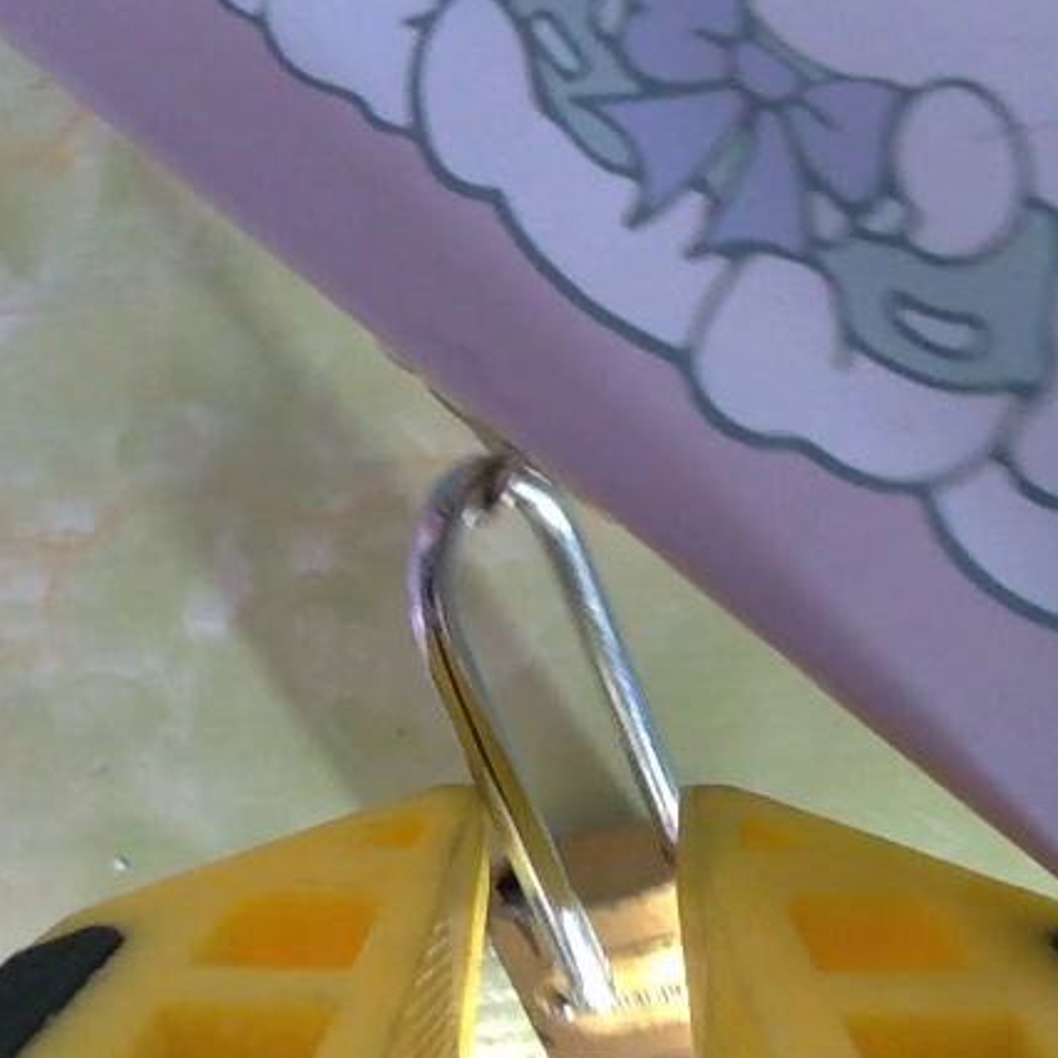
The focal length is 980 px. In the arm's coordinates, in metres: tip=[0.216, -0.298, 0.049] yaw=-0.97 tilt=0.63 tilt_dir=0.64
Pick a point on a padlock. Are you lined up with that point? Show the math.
Padlock: at (584, 927)
Spot straight below the gripper: (590, 721)
Gap right in the image ≈ 0.000 m
Gap up in the image ≈ -0.021 m
Image right, in the arm's axes = (cos(yaw), sin(yaw)) = (cos(-0.97), sin(-0.97)) = (0.565, -0.825)
Image up, in the arm's axes = (-sin(yaw), cos(yaw)) = (0.825, 0.565)
Move = gap right · image right + gap up · image up = 0.000 · (0.565, -0.825) + (-0.021) · (0.825, 0.565) = (-0.017, -0.012) m
Goal = tip + move = (0.216, -0.298) + (-0.017, -0.012) = (0.199, -0.310) m
Length of the move = √((-0.017)² + (-0.012)²) = 0.021 m
Lined up (within 0.02 m)? 0.021 ≥ 0.02, so no
